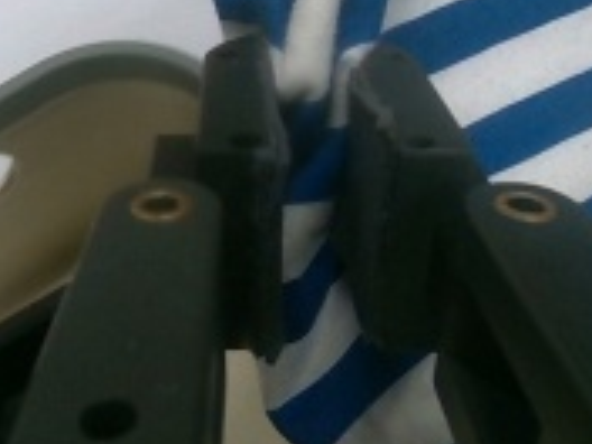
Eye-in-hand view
Input: Find the depth of the point at (x=18, y=264). [centimetres] Tell me briefly.
Output: 23.1 cm or so.
Input: Of the two, the point at (x=5, y=186) and the point at (x=186, y=25), which one is farther back? Tell me briefly.
Output: The point at (x=186, y=25) is the more distant one.
Input: Can you see whether the point at (x=334, y=331) or the point at (x=486, y=364) is farther from the camera? Tell me briefly.
Output: The point at (x=334, y=331) is further away.
Input: How far does the point at (x=139, y=317) lie from the point of view of this shot? [centimetres] Tell me briefly.
Output: Roughly 6.2 cm from the viewpoint.
Input: Distance of the point at (x=156, y=438) relative to the point at (x=139, y=317)? [centimetres] Tell me briefly.
Output: About 1.3 cm, straight-line.
Input: What's the camera's distance to the point at (x=156, y=438)? [centimetres] Tell me briefly.
Output: Depth: 5.2 cm.
